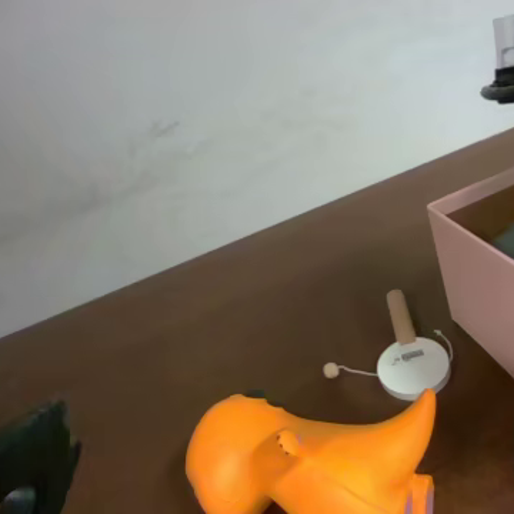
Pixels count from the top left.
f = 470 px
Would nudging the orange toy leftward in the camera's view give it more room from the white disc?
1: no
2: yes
2
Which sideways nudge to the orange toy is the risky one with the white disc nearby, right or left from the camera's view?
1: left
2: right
2
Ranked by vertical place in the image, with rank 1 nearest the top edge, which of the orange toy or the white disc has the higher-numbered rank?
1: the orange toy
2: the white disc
1
